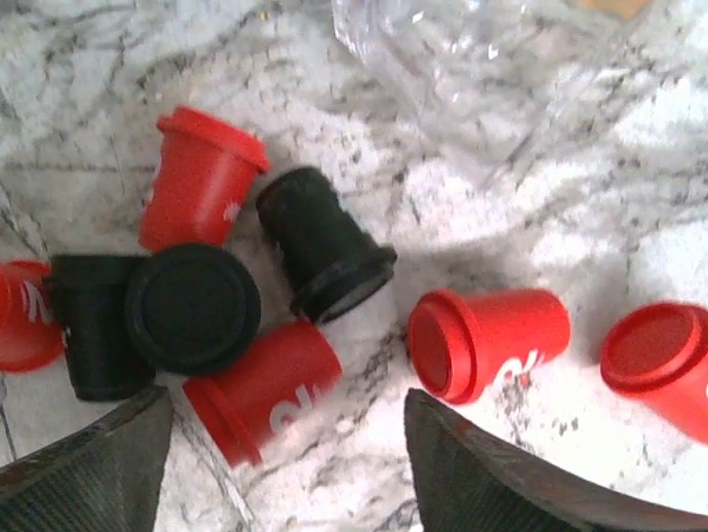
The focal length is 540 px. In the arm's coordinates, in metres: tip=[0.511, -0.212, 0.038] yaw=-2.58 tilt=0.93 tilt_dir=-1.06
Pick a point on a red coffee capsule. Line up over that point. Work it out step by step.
Red coffee capsule: pixel (665, 359)
Where the gripper would land: (269, 397)
Error right in the image ≈ 0.118 m
Error up in the image ≈ 0.011 m
Image right, in the arm's axes = (cos(yaw), sin(yaw)) = (cos(-2.58), sin(-2.58)) = (-0.846, -0.533)
Image up, in the arm's axes = (-sin(yaw), cos(yaw)) = (0.533, -0.846)
Move = error right × image right + error up × image up = 0.118 × (-0.846, -0.533) + 0.011 × (0.533, -0.846) = (-0.094, -0.072) m
Target = tip + move = (0.511, -0.212) + (-0.094, -0.072) = (0.417, -0.284) m
Length of the move = √((-0.094)² + (-0.072)²) = 0.118 m
Lined up before moving (within 0.02 m)? 0.118 ≥ 0.02, so no
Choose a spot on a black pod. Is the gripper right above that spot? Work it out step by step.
Black pod: pixel (337, 266)
Where the gripper would land: (269, 397)
Error right in the image ≈ 0.019 m
Error up in the image ≈ 0.038 m
Image right, in the arm's axes = (cos(yaw), sin(yaw)) = (cos(-2.58), sin(-2.58)) = (-0.846, -0.533)
Image up, in the arm's axes = (-sin(yaw), cos(yaw)) = (0.533, -0.846)
Move = error right × image right + error up × image up = 0.019 × (-0.846, -0.533) + 0.038 × (0.533, -0.846) = (0.004, -0.042) m
Target = tip + move = (0.511, -0.212) + (0.004, -0.042) = (0.515, -0.254) m
Length of the move = √(0.004² + (-0.042)²) = 0.042 m
Lined up (within 0.02 m)? 0.042 ≥ 0.02, so no
